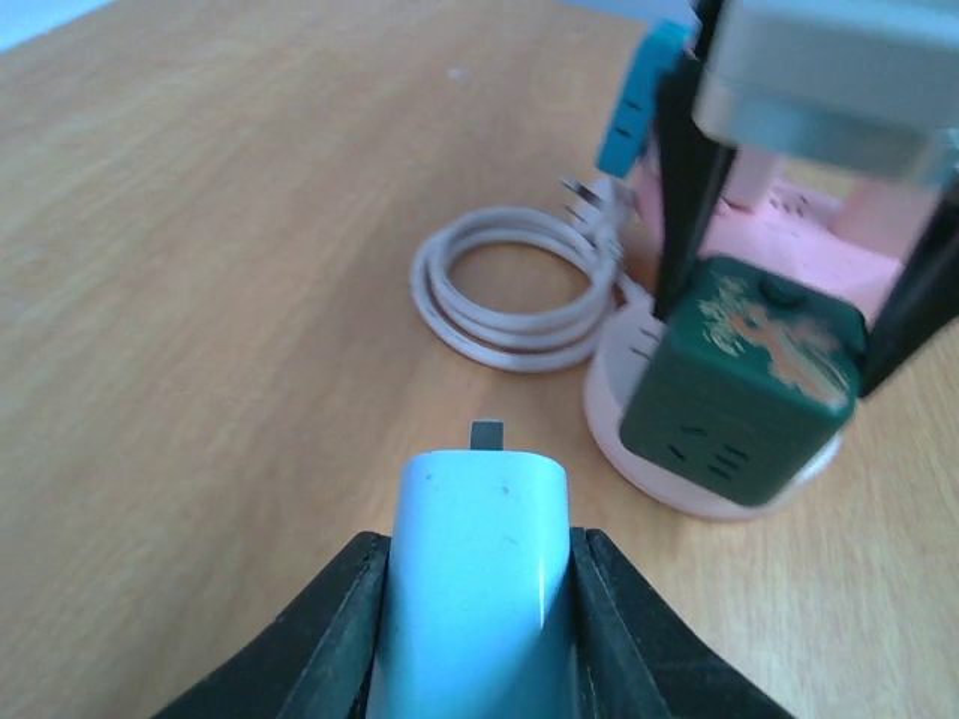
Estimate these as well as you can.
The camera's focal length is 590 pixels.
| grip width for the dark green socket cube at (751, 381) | 5.3 centimeters |
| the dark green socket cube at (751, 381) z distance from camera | 16.4 centimeters |
